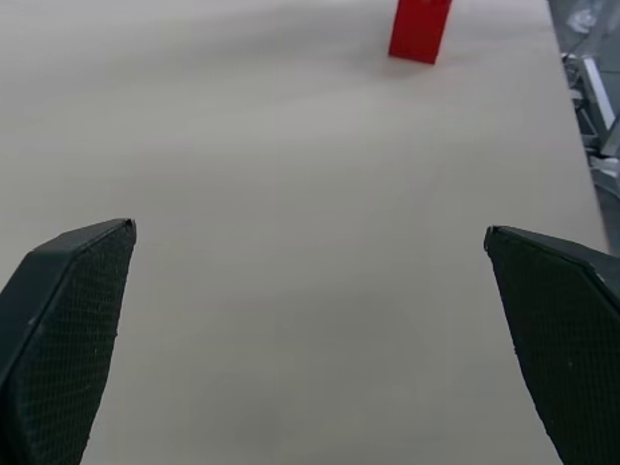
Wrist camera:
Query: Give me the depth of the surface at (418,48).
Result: around 33.0 cm
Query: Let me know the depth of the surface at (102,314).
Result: around 8.2 cm
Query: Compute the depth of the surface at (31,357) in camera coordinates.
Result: around 6.0 cm
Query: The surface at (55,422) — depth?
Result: around 6.5 cm
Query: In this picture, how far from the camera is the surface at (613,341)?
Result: around 7.0 cm
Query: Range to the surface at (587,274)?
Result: around 7.6 cm
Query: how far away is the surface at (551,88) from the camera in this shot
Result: around 31.9 cm
